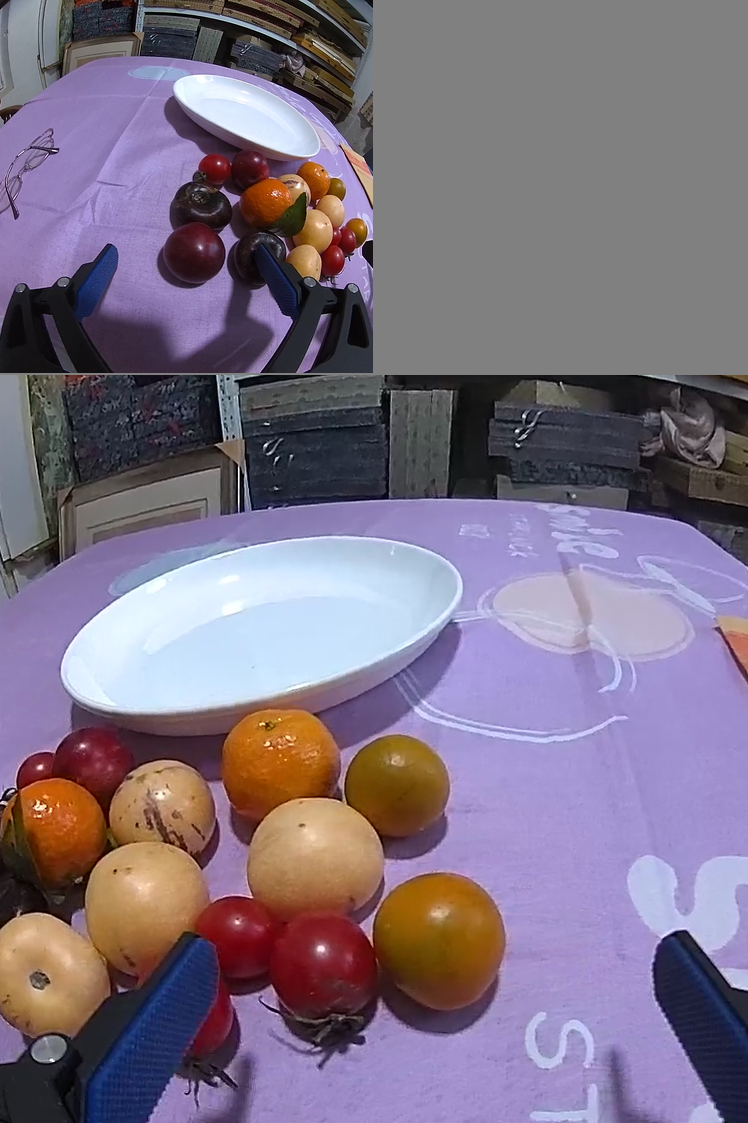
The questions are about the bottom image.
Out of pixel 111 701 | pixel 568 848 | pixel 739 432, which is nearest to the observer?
pixel 568 848

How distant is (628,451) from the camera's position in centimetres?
111.3

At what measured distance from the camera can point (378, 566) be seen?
385mm

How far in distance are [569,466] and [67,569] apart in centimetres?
117.0

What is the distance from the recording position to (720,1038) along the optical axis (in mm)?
65

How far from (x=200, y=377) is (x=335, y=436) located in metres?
0.478

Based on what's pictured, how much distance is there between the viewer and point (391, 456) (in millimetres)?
1272

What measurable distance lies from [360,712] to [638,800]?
14.2 cm

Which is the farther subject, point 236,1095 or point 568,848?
point 568,848

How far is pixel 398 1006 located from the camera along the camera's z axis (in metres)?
0.148

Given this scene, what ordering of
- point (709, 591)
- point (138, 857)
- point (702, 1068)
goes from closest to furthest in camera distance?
1. point (702, 1068)
2. point (138, 857)
3. point (709, 591)

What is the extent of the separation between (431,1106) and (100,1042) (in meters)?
0.096

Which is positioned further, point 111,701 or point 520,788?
point 111,701

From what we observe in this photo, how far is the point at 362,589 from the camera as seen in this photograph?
15.02 inches

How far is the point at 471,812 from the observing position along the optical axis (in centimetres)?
20.9

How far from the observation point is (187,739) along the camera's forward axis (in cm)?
26.5

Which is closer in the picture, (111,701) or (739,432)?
(111,701)

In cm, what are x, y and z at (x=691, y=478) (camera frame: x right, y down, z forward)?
(74.6, -68.7, 99.4)

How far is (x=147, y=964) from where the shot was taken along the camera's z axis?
145 mm

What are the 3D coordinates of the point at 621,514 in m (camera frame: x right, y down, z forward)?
(0.330, -0.333, 0.621)

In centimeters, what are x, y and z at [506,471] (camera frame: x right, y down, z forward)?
(32.6, -73.6, 121.6)

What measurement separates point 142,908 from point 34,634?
457 mm

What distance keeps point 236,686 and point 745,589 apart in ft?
1.547
